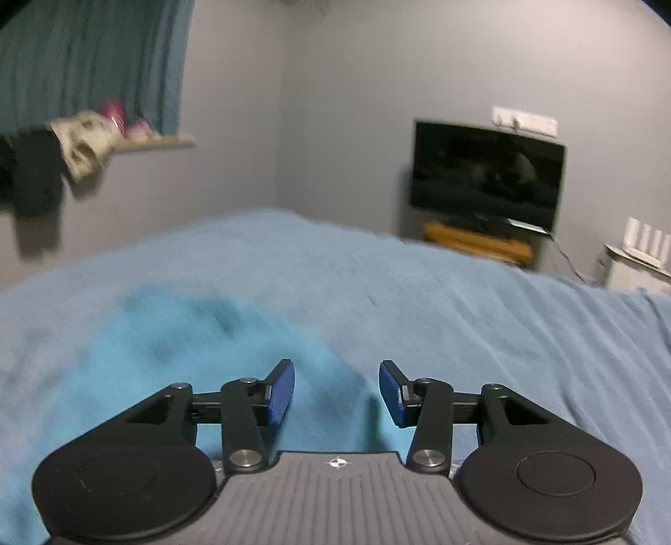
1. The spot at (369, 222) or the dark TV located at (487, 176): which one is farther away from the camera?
spot at (369, 222)
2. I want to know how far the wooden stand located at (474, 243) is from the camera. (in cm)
147.7
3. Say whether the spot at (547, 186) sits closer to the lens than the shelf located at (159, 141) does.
yes
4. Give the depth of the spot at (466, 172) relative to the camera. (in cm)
151.6
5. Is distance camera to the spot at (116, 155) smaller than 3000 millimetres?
yes
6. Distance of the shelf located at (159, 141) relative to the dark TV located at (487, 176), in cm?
194.3
